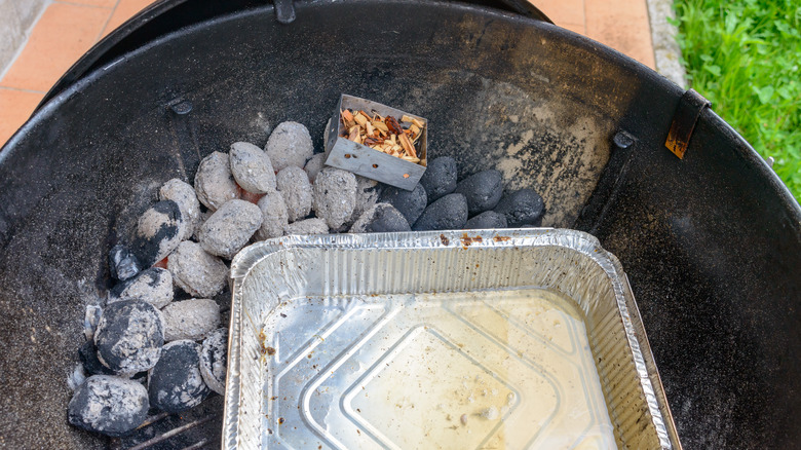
Measured point to point, the ash-covered briquette at <109, 405> and pixel <786, 300> are 49.9cm apart.
Measured from the camera, the farther of pixel <251, 84> and pixel <786, 300> is pixel <251, 84>.
Seen from the camera, the ash-covered briquette at <109, 405> lies at a depth of 55.9cm.
